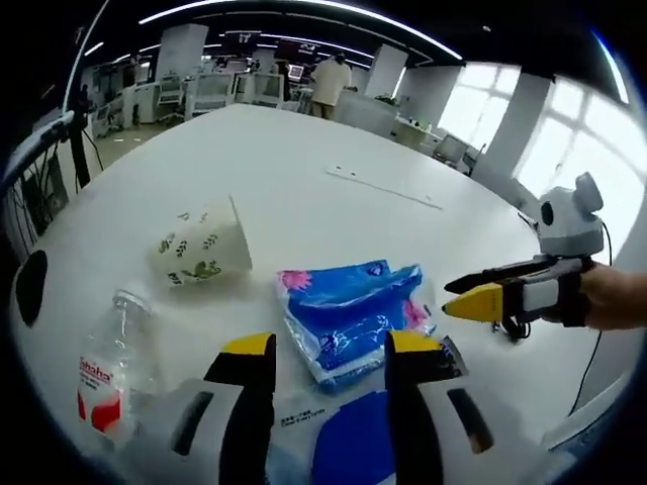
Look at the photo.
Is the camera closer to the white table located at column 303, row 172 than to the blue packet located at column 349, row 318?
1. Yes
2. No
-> 2
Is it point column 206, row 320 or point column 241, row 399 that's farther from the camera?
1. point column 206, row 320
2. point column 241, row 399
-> 1
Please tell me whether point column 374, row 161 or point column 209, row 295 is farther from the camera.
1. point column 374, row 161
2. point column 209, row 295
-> 1
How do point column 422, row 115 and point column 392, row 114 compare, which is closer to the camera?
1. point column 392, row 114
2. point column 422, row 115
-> 1
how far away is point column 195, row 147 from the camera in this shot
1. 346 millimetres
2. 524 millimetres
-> 1
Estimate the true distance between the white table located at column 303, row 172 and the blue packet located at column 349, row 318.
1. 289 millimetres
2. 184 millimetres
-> 1
